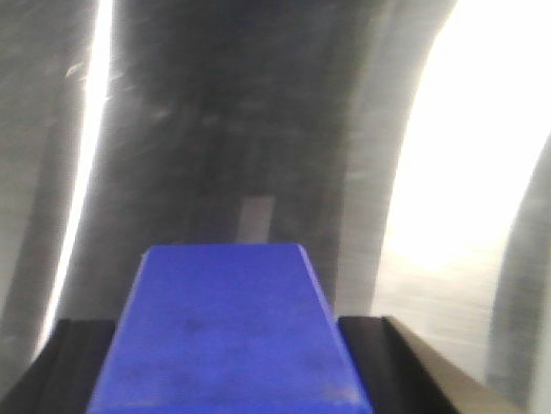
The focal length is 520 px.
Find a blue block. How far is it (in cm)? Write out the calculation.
Pixel: (228, 384)
Edge pixels: (105, 363), (352, 363)
Span in the image = 352 - 105 = 247 px
Actual span ≈ 3.9 cm
Depth = focal length × actual span / span in the image = 520 × 3.9 / 247 = 8.2 cm
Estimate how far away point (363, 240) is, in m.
0.226
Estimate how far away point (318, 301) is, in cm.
9.8
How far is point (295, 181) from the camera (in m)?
0.228
